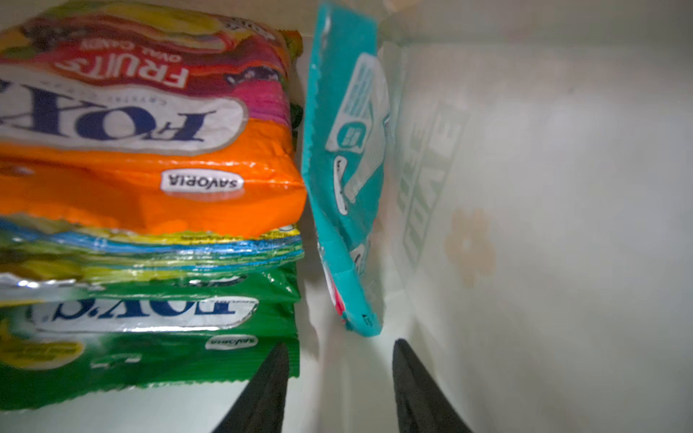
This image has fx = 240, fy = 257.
**Tell me whether the orange snack packet located at (x=145, y=122) sits left of the fingers. (Y/N)**
Y

**What's the fingertip-to-target distance if the target is the green packet located at (x=70, y=352)?**
4.5 inches

**In the image from the wrist camera, what shift lines the gripper up on the teal packet located at (x=330, y=166)?**
0.1 inches left / 2.4 inches up

